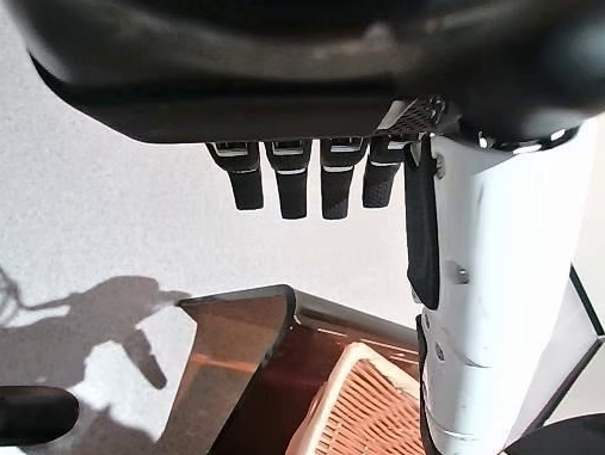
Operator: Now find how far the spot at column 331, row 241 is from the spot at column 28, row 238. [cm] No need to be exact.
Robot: 52cm
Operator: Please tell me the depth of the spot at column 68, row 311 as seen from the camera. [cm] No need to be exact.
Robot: 51cm
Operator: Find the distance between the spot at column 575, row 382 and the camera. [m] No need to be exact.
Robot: 1.23m
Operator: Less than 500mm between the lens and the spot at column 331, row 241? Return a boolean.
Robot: False
